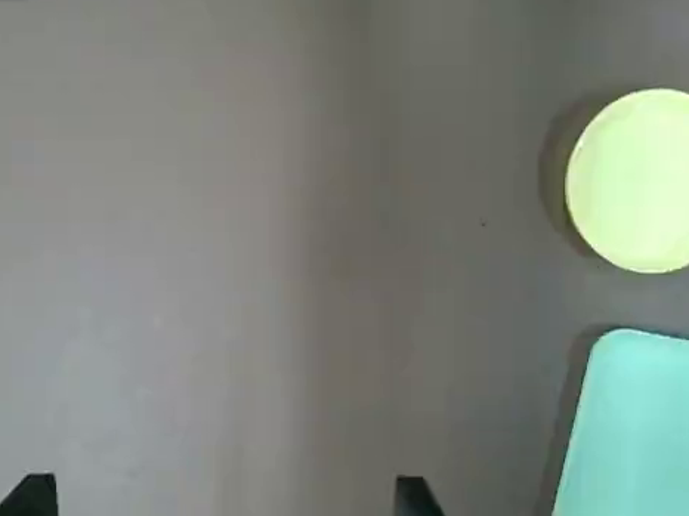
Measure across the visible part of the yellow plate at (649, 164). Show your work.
True size ≈ 18.5 cm
Edge pixels: (648, 90), (648, 272)
Apparent size = 272 - 90 = 182 px
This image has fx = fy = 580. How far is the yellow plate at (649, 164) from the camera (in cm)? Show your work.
Depth = focal length * true size / apparent size = 580 * 18.5 / 182 = 59.0 cm
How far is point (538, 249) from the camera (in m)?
0.600
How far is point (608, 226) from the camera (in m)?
0.595
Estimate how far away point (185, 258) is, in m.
0.586
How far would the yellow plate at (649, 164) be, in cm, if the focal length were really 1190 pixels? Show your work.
Depth = focal length * true size / apparent size = 1190 * 18.5 / 182 = 121.0 cm
